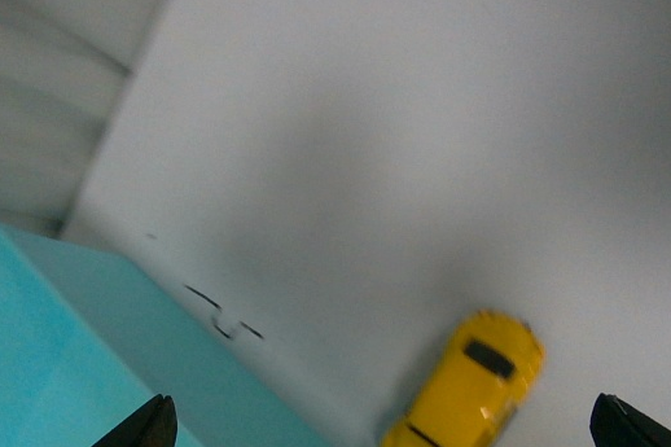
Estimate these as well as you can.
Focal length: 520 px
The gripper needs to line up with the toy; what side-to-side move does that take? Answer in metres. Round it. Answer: 0.05 metres right.
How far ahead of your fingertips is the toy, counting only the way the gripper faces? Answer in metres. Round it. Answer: About 0.10 metres.
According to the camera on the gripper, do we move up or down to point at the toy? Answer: Down.
